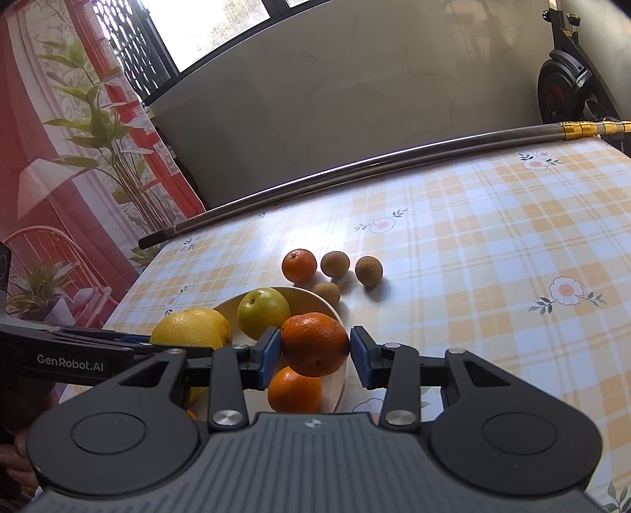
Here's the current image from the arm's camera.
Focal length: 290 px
Input: How far from the camera would you say the point at (x=223, y=81) is?
Output: Approximately 1275 mm
Input: how far away is the point at (x=254, y=405) from the camera in this shot
Output: Approximately 210 mm
Input: How much farther away does the point at (x=122, y=178) sit than the point at (x=290, y=183)?
Output: Approximately 310 mm
Input: How far is the point at (x=268, y=92) from the point at (x=290, y=183)?
Output: Approximately 1068 mm
Input: Taking 1900 mm as the threshold, is the point at (x=221, y=99) beyond it from the camera?
Output: No
Input: Is the point at (x=416, y=382) at less than 160 mm from the camera?
Output: Yes
